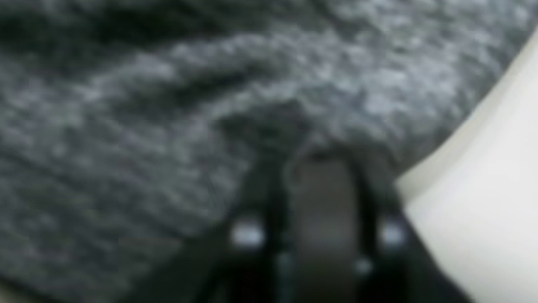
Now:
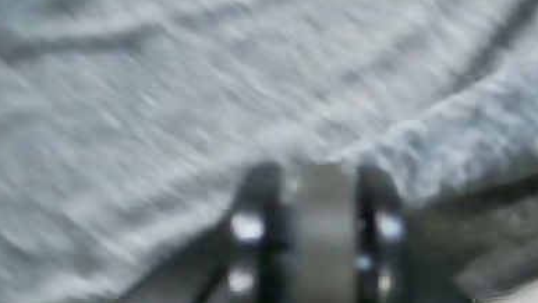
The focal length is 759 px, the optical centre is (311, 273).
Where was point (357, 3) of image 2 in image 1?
out of view
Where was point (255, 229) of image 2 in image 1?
on the gripper
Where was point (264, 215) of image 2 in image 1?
on the gripper
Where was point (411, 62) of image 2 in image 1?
out of view
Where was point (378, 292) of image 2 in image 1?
on the gripper
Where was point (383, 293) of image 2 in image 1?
on the gripper
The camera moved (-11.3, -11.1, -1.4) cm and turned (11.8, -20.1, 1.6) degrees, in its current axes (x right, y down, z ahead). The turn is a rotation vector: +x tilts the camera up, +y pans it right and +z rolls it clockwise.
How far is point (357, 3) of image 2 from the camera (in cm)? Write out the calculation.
Same point in image 1: out of view, so can't triangulate
Depth by eye ≈ 28.4 cm
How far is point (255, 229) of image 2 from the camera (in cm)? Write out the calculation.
Same point in image 1: it moves with the camera, so can't triangulate
Depth by eye ≈ 10.1 cm
